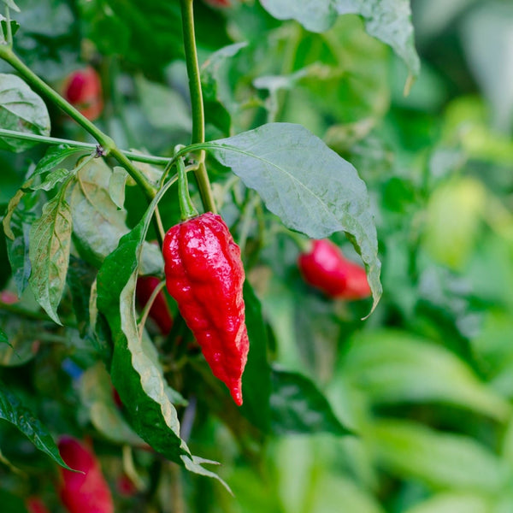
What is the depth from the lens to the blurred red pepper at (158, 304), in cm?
82.1
